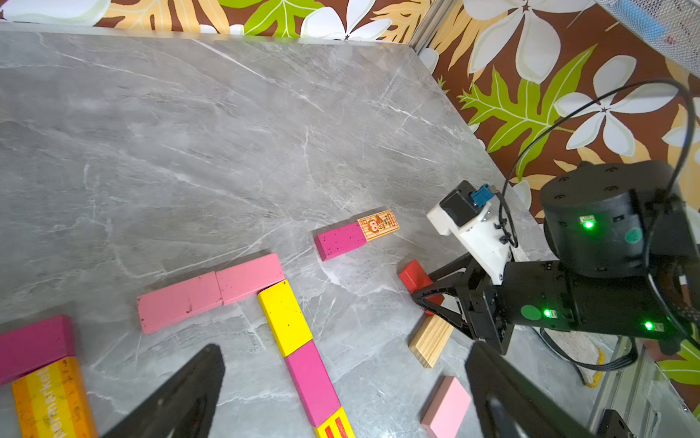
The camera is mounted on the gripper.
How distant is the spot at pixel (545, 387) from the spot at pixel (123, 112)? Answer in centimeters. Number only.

62.5

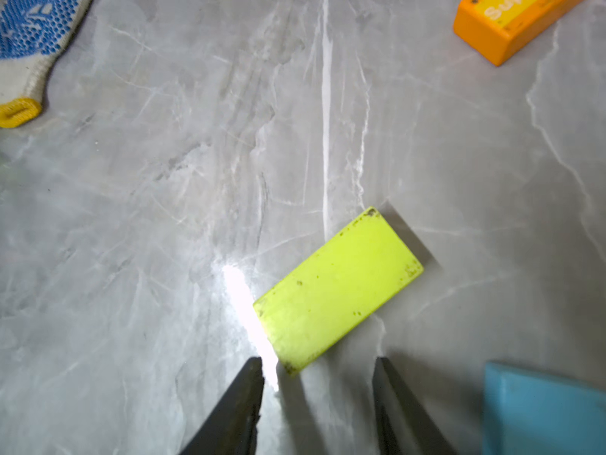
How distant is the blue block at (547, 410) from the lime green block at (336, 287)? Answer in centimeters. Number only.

7.1

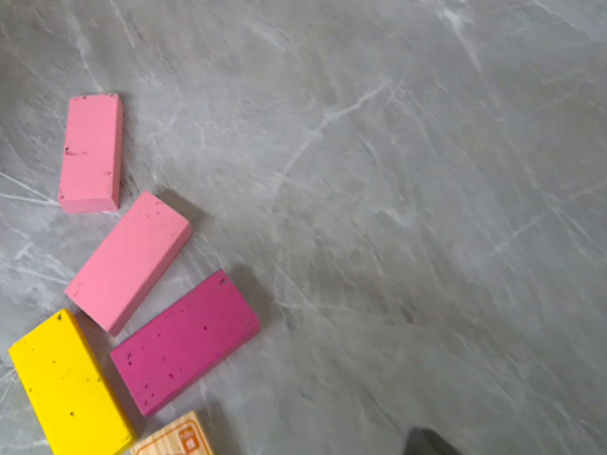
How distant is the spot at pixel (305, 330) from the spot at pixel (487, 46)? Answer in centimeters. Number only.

18.3

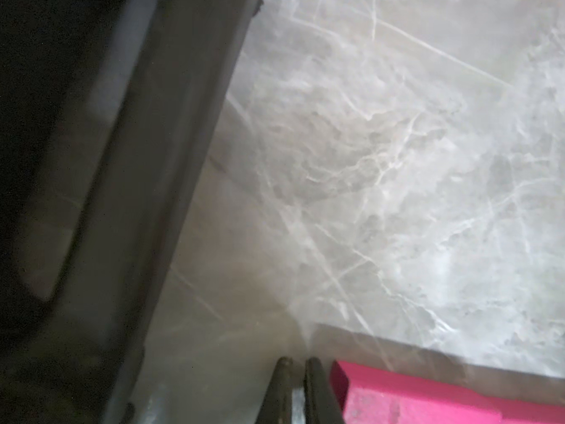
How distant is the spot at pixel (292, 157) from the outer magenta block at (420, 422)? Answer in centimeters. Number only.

9.3

